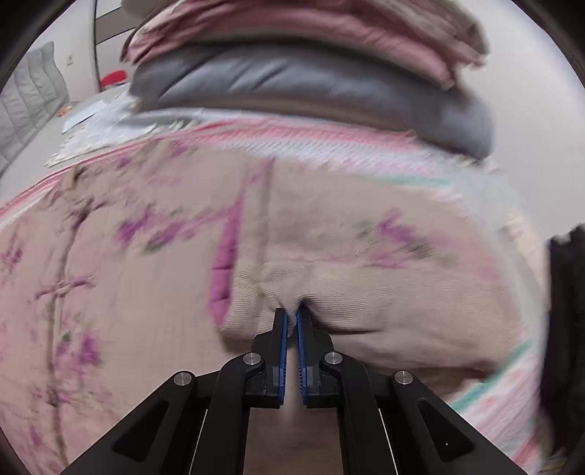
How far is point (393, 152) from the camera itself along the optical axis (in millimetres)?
365

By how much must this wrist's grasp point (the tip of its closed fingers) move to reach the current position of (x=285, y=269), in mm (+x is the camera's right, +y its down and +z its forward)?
(-7, -27, 14)

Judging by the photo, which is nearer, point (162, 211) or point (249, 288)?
point (249, 288)

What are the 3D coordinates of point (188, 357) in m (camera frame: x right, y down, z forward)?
(-0.070, 0.068, 0.127)

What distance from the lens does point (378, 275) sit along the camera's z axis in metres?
0.129

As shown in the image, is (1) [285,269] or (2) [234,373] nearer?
(2) [234,373]

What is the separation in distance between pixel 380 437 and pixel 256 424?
3.92 inches

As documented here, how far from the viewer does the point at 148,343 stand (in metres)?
0.126

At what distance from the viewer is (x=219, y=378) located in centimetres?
6.5

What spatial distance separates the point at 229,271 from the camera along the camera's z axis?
0.163 metres

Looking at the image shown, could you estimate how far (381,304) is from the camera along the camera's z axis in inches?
4.64

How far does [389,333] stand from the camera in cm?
11.4

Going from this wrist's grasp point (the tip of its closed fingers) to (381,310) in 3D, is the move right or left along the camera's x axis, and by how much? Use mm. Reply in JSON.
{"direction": "right", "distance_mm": 48}

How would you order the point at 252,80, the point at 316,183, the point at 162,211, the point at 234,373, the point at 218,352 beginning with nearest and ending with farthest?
the point at 234,373 → the point at 218,352 → the point at 162,211 → the point at 316,183 → the point at 252,80

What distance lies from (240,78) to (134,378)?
438mm

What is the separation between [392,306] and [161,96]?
478 millimetres

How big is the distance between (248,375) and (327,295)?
0.207 ft

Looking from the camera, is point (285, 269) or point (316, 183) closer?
point (285, 269)

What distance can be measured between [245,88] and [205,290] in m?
0.354

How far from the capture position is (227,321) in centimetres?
12.2

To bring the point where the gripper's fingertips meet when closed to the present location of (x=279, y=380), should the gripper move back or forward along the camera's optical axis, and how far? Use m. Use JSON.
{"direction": "back", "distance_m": 0.059}

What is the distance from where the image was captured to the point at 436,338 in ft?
0.356

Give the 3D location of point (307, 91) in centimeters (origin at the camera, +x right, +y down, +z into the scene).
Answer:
(2.3, -28.7, 32.0)

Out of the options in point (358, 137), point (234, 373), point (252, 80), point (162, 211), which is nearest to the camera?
point (234, 373)

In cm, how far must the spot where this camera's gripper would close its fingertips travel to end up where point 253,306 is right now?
2.5

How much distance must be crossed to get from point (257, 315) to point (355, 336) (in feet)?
0.186

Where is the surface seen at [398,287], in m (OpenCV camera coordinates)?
(0.062, 0.020, 0.123)
